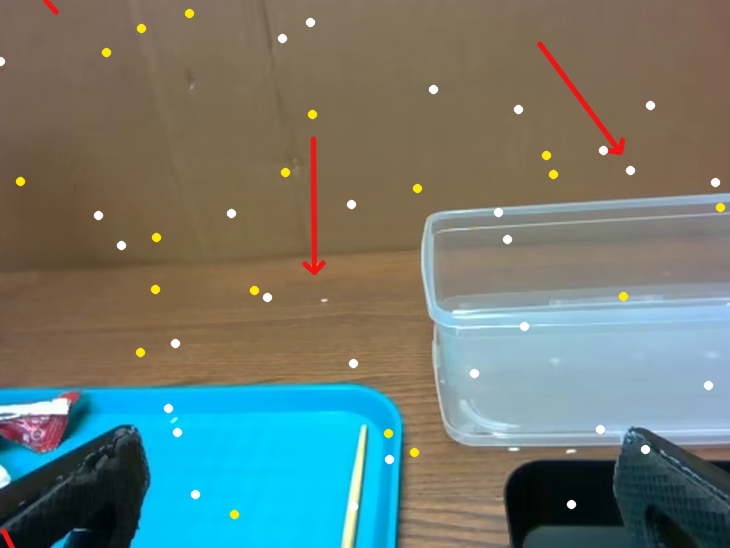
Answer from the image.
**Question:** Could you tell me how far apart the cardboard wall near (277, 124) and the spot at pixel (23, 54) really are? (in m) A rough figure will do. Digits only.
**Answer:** 0.30

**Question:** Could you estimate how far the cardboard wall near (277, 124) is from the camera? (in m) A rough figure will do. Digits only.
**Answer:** 0.58

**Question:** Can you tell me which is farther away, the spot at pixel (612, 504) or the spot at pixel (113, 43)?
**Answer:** spot at pixel (113, 43)

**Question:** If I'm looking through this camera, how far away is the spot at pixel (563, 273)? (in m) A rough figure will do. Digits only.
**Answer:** 0.46

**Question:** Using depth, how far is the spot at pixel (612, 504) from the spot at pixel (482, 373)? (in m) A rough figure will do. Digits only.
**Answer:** 0.13

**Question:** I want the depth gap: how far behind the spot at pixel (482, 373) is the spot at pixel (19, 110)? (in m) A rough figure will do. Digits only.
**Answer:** 0.23

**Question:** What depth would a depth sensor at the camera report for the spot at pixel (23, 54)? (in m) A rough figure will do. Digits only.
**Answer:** 0.57

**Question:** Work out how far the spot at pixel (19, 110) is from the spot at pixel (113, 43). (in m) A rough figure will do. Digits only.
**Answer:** 0.16

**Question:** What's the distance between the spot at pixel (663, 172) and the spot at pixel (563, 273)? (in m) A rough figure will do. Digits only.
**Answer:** 0.22

